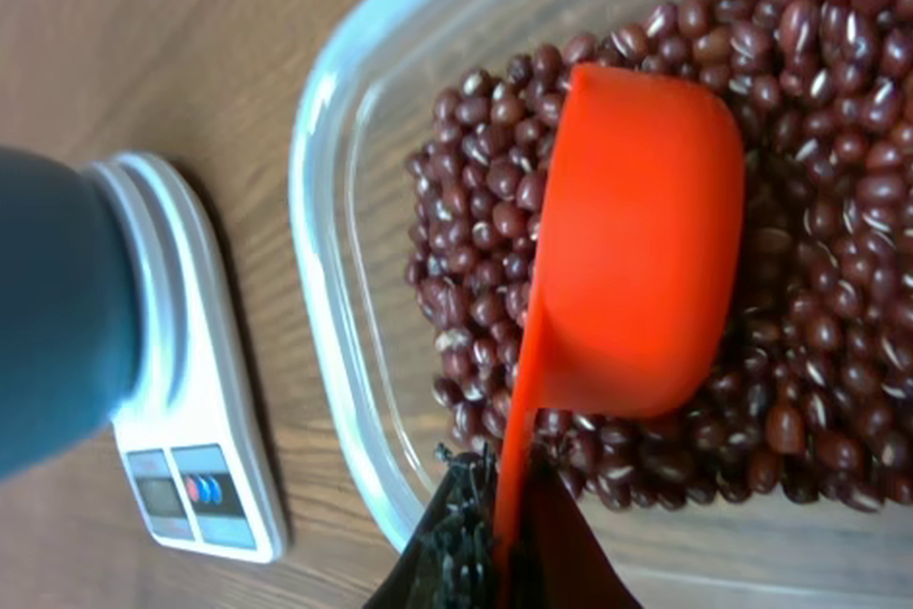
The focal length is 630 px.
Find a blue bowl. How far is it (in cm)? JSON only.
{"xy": [18, 271], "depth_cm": 24.4}
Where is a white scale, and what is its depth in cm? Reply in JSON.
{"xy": [186, 424], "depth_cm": 31.3}
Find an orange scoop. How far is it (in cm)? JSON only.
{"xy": [643, 213], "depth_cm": 9.0}
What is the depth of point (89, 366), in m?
0.272
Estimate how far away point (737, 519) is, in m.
0.158
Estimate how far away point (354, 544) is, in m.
0.270
